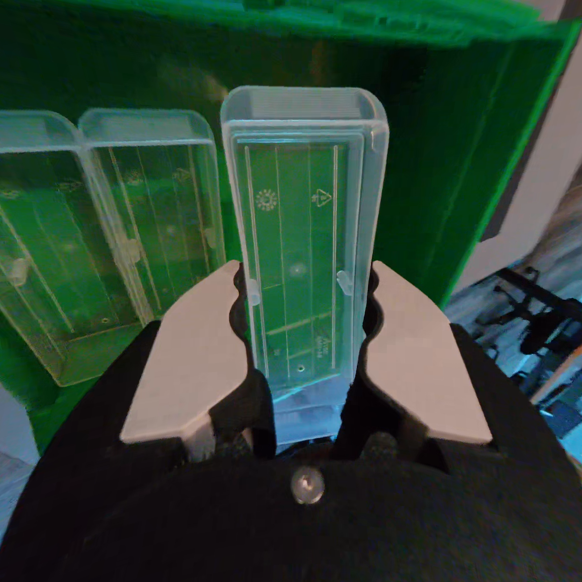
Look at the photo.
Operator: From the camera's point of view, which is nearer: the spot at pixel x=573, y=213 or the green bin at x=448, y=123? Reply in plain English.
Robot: That's the green bin at x=448, y=123.
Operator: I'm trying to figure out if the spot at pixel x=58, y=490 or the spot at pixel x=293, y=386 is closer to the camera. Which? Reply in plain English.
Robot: The spot at pixel x=58, y=490, it seems.
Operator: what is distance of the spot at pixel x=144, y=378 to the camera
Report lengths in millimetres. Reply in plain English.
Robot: That's 76mm.
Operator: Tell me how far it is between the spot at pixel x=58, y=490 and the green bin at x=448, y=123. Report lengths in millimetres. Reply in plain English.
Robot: About 248mm.
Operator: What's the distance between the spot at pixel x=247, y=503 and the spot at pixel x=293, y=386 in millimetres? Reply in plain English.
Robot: About 121mm.
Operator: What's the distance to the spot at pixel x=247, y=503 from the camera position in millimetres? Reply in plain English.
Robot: Maybe 49mm.
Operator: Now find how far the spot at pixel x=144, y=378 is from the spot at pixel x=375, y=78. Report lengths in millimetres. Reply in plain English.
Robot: Estimated: 234mm.
